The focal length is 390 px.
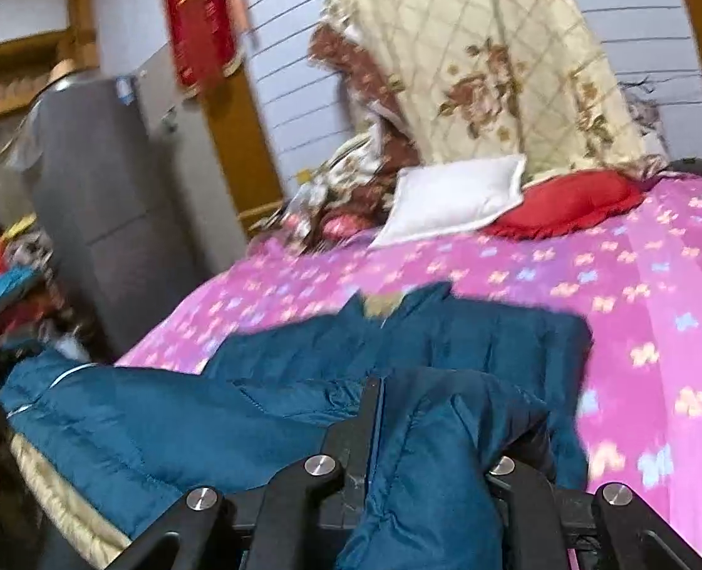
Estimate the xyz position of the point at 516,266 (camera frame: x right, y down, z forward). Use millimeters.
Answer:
(297, -35, 651)

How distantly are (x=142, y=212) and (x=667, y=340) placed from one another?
6.120 ft

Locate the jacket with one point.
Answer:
(297, 412)

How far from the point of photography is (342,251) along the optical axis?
1.11 meters

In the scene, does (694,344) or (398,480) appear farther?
(694,344)

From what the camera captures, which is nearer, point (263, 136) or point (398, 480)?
point (398, 480)

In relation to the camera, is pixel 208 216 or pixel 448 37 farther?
pixel 208 216

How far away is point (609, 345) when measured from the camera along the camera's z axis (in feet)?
1.22

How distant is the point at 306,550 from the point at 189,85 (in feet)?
6.71

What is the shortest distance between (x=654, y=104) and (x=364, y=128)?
41.39 inches

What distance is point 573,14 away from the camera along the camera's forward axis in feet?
2.48

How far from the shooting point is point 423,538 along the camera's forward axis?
0.06 m

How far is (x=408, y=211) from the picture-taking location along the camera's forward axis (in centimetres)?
106.1

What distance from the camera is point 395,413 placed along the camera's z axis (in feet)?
0.31

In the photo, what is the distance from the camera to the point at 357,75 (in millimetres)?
1174

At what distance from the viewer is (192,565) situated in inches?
1.97

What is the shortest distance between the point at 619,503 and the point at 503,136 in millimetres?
1238

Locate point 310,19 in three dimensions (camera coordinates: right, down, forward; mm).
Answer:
(-196, -1071, 1299)
